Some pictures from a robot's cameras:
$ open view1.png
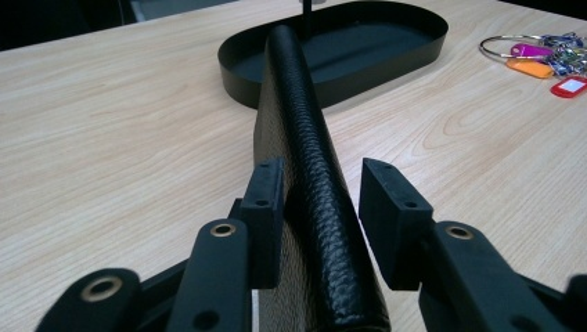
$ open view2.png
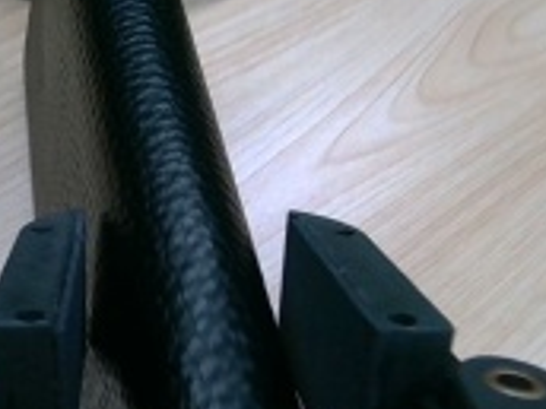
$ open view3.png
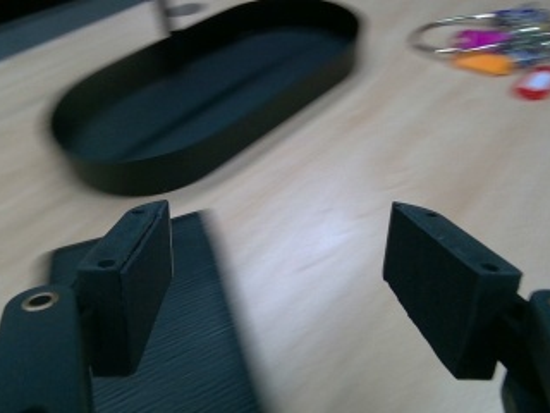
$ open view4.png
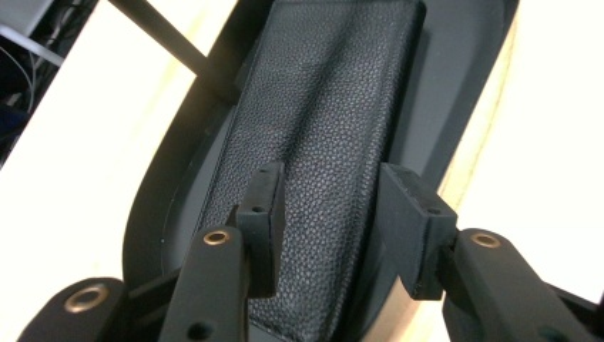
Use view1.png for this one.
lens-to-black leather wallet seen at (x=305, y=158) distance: 11 cm.
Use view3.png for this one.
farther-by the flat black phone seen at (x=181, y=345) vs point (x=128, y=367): 8 cm.
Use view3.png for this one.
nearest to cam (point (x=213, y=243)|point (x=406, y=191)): Point (x=213, y=243).
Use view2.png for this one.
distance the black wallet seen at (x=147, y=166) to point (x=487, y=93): 18 cm.
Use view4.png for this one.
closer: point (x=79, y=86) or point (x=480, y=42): Point (x=480, y=42).
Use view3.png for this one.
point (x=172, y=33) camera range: 33 cm.
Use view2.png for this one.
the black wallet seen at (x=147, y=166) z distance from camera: 10 cm.
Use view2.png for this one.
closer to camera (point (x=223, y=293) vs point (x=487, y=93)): Point (x=223, y=293).
